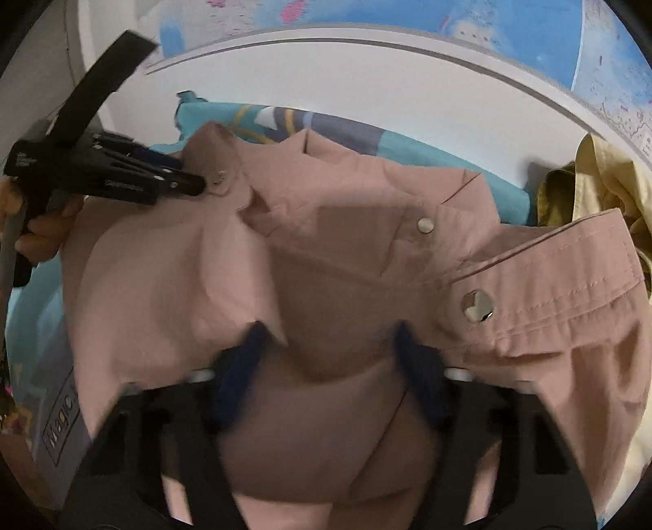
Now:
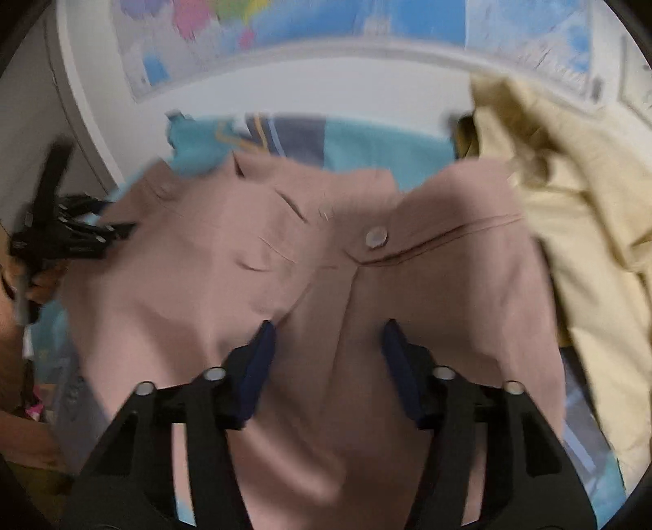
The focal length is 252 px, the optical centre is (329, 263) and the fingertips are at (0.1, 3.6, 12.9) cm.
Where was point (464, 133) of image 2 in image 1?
[546, 191]
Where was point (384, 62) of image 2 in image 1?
[473, 79]
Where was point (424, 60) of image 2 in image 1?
[521, 92]
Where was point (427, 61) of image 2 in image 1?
[526, 92]
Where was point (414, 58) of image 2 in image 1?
[511, 84]
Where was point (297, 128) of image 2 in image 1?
[343, 134]
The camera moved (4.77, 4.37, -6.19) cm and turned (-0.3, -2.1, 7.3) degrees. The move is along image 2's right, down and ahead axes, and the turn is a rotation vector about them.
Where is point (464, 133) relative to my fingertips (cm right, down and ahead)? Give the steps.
Same point in image 1: (546, 191)
Lens distortion: too large to triangulate
Estimated depth ≈ 20.3 cm
Right of the camera ≈ 13.7 cm
Down from the camera ≈ -13.1 cm
Offset = (right, down, depth) − fingertips = (13.7, -13.1, 20.3) − (0.1, 3.6, 12.9) = (13.6, -16.7, 7.4) cm
Would closing now pinch that exact spot? no
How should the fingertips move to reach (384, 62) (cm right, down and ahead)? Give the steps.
Same point in image 1: (473, 79)
Lens distortion: too large to triangulate
Estimated depth ≈ 20.1 cm
Right of the camera ≈ 6.0 cm
Down from the camera ≈ -21.5 cm
Offset = (right, down, depth) − fingertips = (6.0, -21.5, 20.1) − (0.1, 3.6, 12.9) = (5.9, -25.1, 7.2) cm
Would closing now pinch that exact spot? no
